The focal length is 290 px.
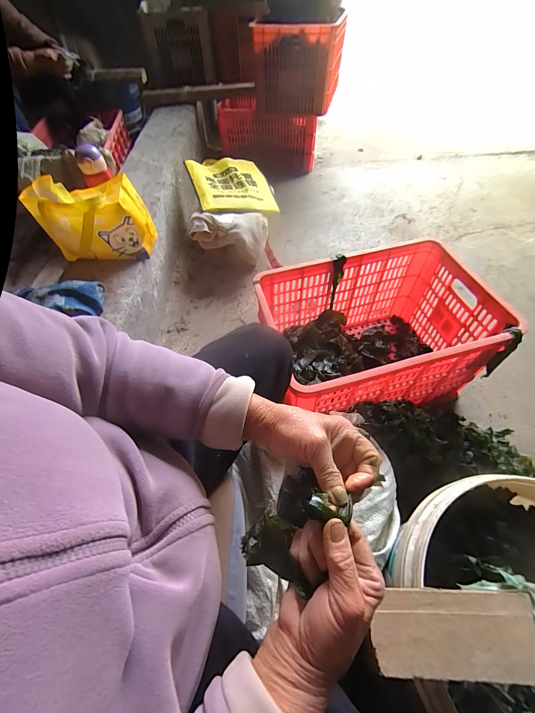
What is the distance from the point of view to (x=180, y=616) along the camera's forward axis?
0.207 meters

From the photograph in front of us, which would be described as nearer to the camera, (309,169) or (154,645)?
(154,645)

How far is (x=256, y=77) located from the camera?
1.372 metres

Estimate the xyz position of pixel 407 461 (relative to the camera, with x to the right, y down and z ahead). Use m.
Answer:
(0.321, 0.240, 0.671)

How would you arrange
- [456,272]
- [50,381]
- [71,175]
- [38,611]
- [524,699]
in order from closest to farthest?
[38,611] < [50,381] < [524,699] < [456,272] < [71,175]

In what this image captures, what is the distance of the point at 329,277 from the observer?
78.5cm

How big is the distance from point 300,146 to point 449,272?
50.88 inches

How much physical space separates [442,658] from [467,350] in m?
0.490

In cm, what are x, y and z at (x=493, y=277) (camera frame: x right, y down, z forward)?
(86.7, -30.5, 112.7)

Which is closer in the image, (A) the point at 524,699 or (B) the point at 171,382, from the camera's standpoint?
(B) the point at 171,382

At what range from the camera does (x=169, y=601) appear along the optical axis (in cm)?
20.8

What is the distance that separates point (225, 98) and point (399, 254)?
4.576ft

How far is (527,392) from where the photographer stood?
0.828 meters

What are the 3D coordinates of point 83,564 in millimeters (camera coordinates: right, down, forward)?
(-93, 106, 149)

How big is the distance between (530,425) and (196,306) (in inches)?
41.41

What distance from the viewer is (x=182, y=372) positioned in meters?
0.305

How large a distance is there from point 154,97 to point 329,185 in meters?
1.014

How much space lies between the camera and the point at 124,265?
819 millimetres

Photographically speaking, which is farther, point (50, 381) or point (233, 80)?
point (233, 80)

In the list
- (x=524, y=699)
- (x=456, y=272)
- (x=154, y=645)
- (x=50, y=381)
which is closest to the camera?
(x=154, y=645)

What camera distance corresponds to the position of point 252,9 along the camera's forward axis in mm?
1305

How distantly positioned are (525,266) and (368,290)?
2.413ft

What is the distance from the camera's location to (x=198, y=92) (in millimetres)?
1548
